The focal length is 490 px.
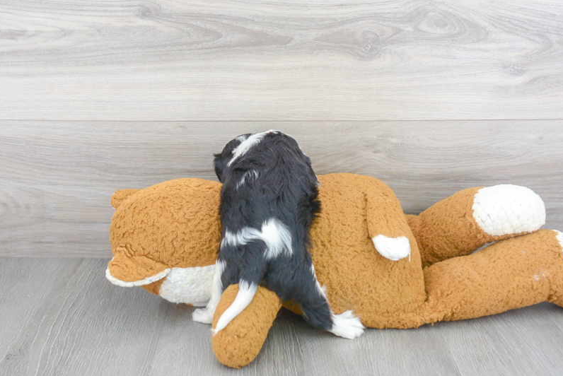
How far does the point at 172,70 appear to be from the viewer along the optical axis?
41.9 inches

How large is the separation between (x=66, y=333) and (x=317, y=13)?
2.66 feet

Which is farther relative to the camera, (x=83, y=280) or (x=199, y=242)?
(x=83, y=280)

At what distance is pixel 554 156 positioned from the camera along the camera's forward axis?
1.11 m

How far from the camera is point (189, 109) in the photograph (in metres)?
1.08

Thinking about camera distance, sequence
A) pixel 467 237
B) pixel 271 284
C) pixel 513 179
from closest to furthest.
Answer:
pixel 271 284
pixel 467 237
pixel 513 179

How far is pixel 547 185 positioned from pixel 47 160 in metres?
1.15

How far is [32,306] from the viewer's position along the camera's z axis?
1.00 meters

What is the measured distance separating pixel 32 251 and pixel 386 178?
891 millimetres

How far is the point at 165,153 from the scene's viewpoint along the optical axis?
1.11 metres

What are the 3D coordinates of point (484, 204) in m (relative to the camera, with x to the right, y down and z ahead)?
(0.38, 0.03, 0.93)

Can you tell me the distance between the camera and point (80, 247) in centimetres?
121

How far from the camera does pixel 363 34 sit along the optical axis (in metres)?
1.04

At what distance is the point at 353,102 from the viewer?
42.4 inches

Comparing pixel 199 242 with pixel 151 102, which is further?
pixel 151 102

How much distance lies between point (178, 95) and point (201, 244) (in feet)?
1.25

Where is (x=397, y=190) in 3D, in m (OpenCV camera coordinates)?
(0.27, 0.01, 1.13)

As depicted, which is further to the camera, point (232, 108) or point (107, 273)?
point (232, 108)

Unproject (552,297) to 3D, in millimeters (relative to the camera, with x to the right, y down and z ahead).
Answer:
(505, 206, 927)

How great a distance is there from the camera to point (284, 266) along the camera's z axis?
31.1 inches

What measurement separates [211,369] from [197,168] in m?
0.48

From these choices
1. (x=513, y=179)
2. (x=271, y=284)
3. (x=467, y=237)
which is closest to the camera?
(x=271, y=284)

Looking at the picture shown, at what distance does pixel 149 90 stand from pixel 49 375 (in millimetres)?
604
